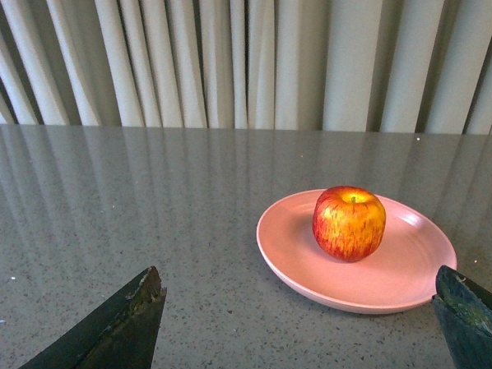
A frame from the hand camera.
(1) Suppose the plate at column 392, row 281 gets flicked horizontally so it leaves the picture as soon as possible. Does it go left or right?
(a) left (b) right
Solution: (b)
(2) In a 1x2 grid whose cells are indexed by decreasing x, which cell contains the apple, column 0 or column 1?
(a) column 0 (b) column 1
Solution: (a)
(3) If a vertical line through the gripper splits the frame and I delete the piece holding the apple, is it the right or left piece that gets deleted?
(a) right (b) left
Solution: (a)
